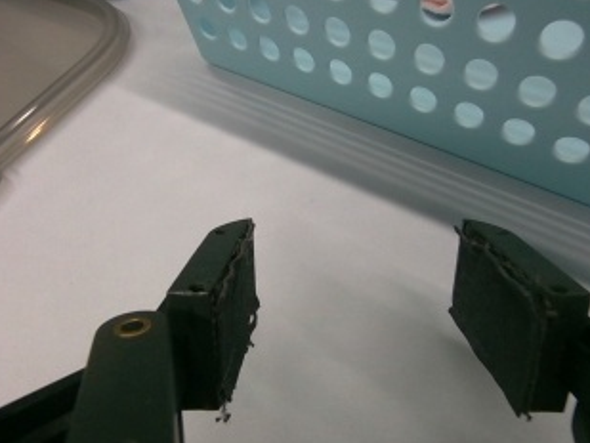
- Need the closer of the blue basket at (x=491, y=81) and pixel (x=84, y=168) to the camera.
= blue basket at (x=491, y=81)
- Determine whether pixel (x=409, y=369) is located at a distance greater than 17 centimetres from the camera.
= nope
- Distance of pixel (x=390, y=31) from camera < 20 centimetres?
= yep
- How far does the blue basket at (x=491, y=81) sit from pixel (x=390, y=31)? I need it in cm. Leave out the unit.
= 3.1
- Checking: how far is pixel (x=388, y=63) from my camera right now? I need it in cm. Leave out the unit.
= 12.5
